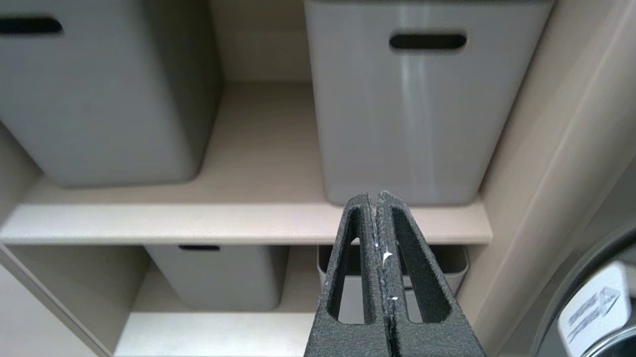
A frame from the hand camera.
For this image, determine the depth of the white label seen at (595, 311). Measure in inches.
12.6 in

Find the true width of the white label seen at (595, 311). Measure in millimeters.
45 mm

